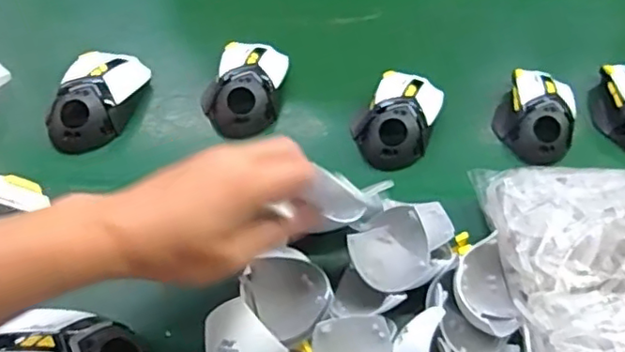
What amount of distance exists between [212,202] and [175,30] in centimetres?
36.9

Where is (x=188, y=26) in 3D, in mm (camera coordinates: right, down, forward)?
(-136, -163, 672)

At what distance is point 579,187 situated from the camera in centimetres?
47.0

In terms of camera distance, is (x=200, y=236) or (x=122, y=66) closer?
(x=200, y=236)

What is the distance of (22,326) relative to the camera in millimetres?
405

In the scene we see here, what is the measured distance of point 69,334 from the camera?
398 millimetres

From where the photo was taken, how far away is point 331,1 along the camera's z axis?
70.2cm

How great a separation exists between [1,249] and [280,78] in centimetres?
32.8

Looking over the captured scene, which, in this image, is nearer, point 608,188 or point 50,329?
point 50,329

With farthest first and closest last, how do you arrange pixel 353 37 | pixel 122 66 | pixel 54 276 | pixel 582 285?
pixel 353 37 → pixel 122 66 → pixel 582 285 → pixel 54 276

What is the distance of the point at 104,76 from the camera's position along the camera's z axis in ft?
1.841

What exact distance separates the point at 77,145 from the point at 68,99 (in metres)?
0.041

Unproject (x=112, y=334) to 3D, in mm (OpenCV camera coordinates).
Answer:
(-134, 106, 406)

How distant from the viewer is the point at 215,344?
0.397 meters

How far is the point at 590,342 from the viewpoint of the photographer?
1.261ft

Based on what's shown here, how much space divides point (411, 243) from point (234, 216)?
6.52 inches

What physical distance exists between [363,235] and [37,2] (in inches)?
18.57

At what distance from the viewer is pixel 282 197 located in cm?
38.0

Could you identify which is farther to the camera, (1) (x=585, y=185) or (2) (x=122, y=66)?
(2) (x=122, y=66)

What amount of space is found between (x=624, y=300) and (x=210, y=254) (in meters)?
0.278

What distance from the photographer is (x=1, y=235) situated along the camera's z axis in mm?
333

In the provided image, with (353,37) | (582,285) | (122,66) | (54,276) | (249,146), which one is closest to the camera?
(54,276)

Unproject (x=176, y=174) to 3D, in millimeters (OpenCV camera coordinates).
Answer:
(-84, -1, 377)
